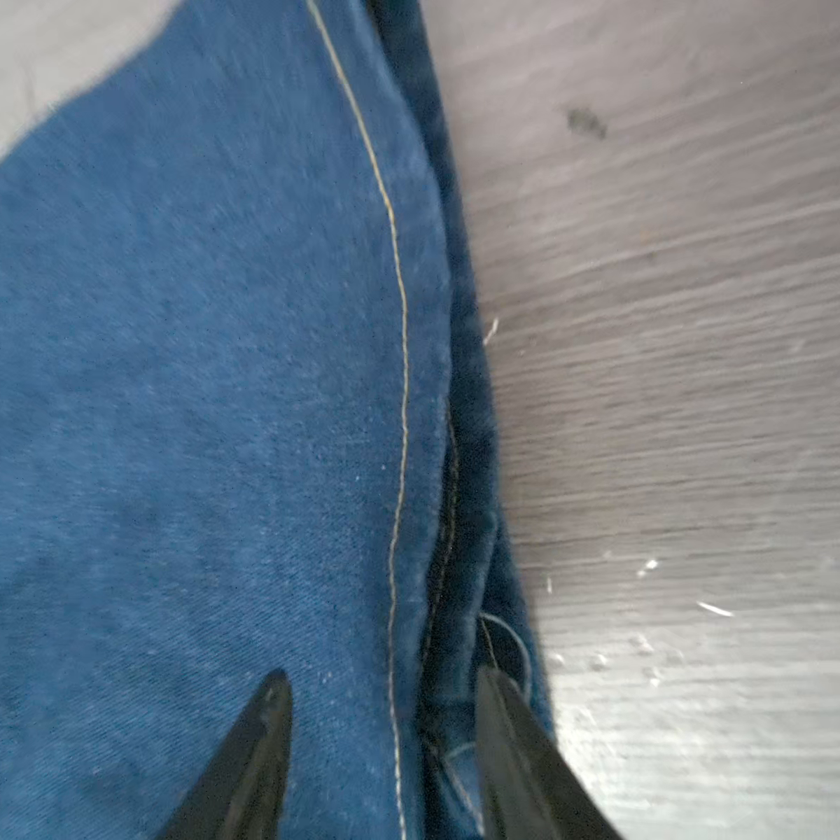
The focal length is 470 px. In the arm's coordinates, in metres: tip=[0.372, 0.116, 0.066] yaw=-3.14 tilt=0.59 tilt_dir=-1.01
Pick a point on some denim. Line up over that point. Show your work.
Denim: at (120, 450)
Where the gripper would land: (434, 617)
Gap right in the image ≈ -0.093 m
Gap up in the image ≈ 0.044 m
Image right, in the arm's axes = (cos(yaw), sin(yaw)) = (cos(-3.14), sin(-3.14)) = (-1.000, -0.002)
Image up, in the arm's axes = (-sin(yaw), cos(yaw)) = (0.002, -1.000)
Move = gap right × image right + gap up × image up = -0.093 × (-1.000, -0.002) + 0.044 × (0.002, -1.000) = (0.093, -0.044) m
Target = tip + move = (0.372, 0.116) + (0.093, -0.044) = (0.465, 0.072) m
Length of the move = √(0.093² + (-0.044)²) = 0.103 m
Already lined up (within 0.02 m)? 0.103 ≥ 0.02, so no
